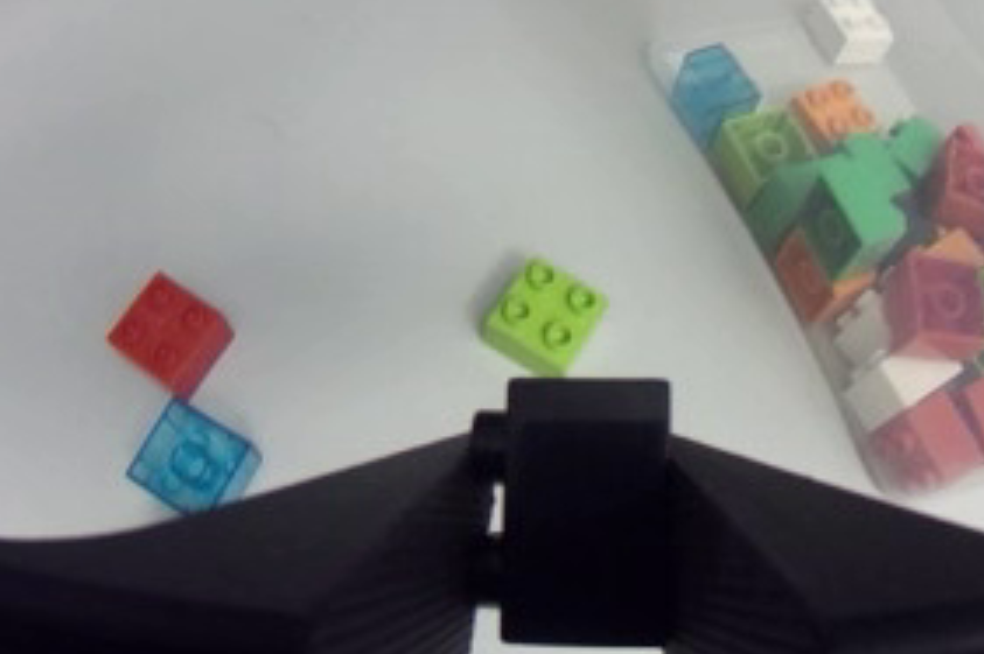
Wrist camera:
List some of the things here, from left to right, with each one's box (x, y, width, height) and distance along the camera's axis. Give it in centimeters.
red toy brick: [109, 273, 126, 126], 24.0 cm
blue translucent toy brick: [126, 399, 133, 115], 22.0 cm
lime green toy brick: [480, 259, 126, 119], 26.7 cm
blue translucent toy brick: [672, 45, 88, 102], 31.0 cm
lime green toy brick: [711, 108, 101, 98], 30.0 cm
orange toy brick: [774, 231, 98, 94], 29.2 cm
orange toy brick: [788, 80, 87, 74], 24.3 cm
white toy brick: [844, 357, 115, 77], 25.3 cm
red toy brick: [872, 392, 112, 94], 23.8 cm
lime green toy brick: [886, 119, 56, 63], 20.7 cm

